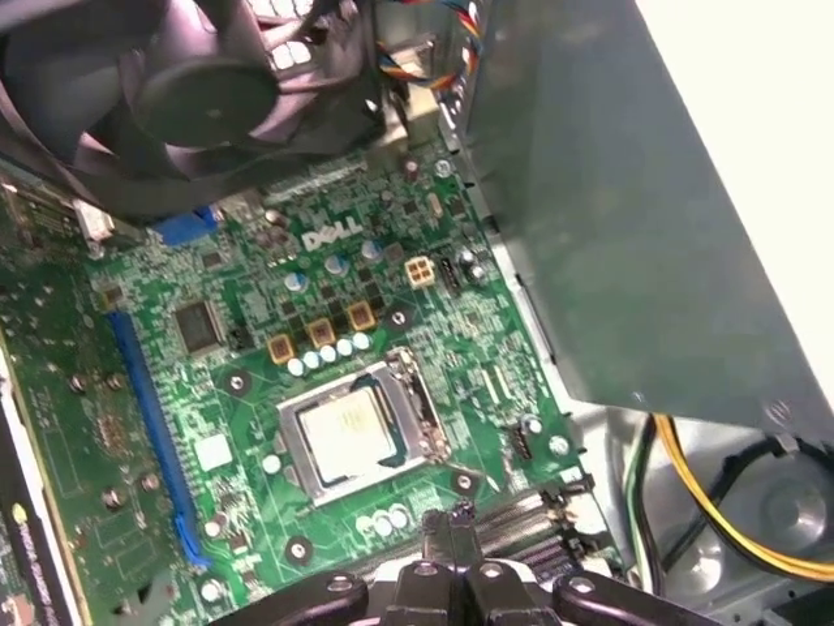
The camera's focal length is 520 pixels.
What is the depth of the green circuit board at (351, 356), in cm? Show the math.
Physical span ≈ 15.8 cm
Edges: (171, 430), (509, 292)
Apparent span = √((509 - 171)² + (430 - 292)²) = 365 px
Distance = focal length × physical span / apparent span = 520 × 15.8 / 365 = 22.5 cm
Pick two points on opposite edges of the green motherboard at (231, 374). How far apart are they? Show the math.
Physical span ≈ 17.9 cm
Edges: (32, 433), (510, 292)
Apparent span = √((510 - 32)² + (433 - 292)²) = 498 px
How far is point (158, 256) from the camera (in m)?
0.23
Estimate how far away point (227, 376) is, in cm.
22.3
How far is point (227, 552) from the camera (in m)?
0.21
